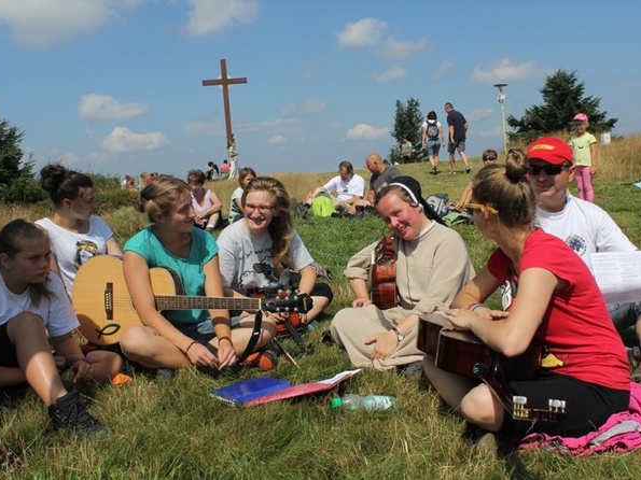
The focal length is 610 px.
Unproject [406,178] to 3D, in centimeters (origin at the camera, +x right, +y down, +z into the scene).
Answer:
(62, -44, 431)

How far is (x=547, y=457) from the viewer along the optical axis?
2.69 metres

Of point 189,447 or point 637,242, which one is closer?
point 189,447

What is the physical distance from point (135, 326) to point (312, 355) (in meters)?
1.25

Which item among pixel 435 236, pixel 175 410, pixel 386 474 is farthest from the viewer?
pixel 435 236

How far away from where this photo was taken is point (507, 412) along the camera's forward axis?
2.70 meters

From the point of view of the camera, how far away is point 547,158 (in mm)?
3907

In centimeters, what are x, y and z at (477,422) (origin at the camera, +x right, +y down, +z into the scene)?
(72, 84, 277)

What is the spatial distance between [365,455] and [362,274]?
6.96ft

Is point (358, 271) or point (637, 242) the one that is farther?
point (637, 242)

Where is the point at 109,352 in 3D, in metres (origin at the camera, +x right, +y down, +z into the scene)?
(-1.37, 0.73, 3.98)

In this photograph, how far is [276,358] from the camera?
4.24 m

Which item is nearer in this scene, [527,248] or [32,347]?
[527,248]

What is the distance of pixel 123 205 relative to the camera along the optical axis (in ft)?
70.4

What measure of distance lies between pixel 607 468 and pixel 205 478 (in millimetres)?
1729

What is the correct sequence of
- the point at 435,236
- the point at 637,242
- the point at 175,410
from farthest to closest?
the point at 637,242 → the point at 435,236 → the point at 175,410

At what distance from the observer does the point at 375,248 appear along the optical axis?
4.52 metres

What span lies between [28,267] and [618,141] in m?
20.1

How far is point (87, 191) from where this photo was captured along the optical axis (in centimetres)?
534

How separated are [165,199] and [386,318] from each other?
1.76 meters

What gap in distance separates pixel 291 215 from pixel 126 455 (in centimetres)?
277

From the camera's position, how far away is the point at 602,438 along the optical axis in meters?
2.73

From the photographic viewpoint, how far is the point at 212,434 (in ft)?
9.60
